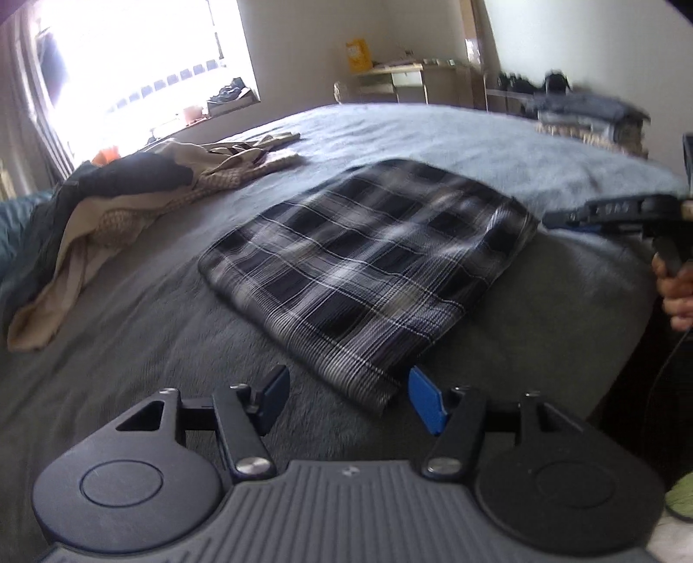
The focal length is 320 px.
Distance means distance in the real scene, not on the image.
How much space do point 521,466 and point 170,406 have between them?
94 millimetres

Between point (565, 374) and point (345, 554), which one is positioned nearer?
point (345, 554)

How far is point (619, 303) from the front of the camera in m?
0.191

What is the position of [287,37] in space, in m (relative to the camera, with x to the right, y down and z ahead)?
(-0.447, -1.913, 1.773)

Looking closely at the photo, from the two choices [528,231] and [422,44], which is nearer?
[528,231]

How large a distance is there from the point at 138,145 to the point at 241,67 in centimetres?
109.1

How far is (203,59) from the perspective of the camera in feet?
6.565

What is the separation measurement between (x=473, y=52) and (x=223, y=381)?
2.198 metres

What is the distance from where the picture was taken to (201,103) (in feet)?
7.142

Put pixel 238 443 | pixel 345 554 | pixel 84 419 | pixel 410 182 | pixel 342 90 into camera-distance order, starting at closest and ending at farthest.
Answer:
pixel 345 554
pixel 238 443
pixel 84 419
pixel 410 182
pixel 342 90

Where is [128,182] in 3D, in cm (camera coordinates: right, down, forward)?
(-45.0, -23.5, 51.8)

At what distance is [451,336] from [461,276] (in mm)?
43

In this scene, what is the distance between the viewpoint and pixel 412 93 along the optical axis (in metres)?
1.701

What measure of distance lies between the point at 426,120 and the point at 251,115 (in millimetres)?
1774

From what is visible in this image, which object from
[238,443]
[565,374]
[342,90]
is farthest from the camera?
[342,90]

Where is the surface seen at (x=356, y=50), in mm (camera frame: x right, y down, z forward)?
(55, -1814, 1862)

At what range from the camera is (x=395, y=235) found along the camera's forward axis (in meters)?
0.263

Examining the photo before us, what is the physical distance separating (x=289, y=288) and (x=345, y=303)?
5.4cm

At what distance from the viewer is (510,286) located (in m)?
0.229

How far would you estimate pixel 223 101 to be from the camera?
2.068 m

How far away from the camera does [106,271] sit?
45.3 centimetres

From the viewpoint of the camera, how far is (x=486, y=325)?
20.6 centimetres
